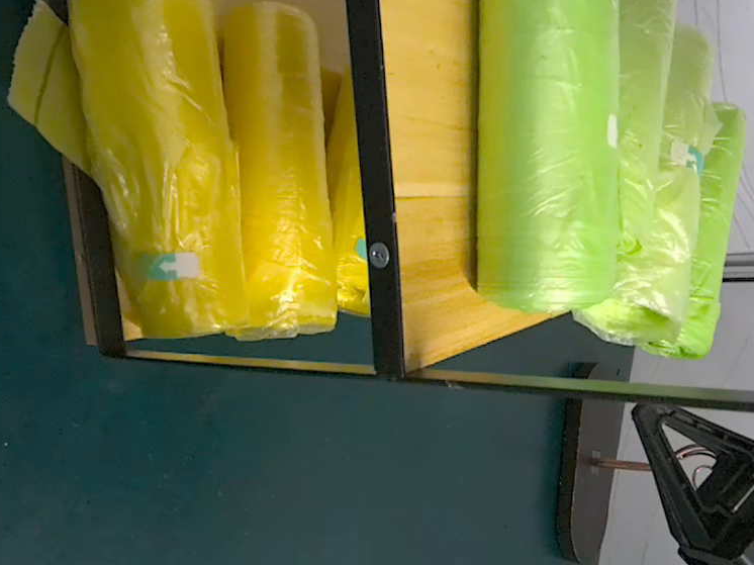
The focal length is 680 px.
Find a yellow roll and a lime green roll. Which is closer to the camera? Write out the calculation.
Yellow roll: pixel (142, 23), depth ≈ 25.0 cm
Lime green roll: pixel (640, 317), depth ≈ 29.7 cm
Comparison: 25.0 < 29.7
Closer to the camera: yellow roll
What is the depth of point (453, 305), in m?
0.229
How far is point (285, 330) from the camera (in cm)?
32.2
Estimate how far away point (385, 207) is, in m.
0.202
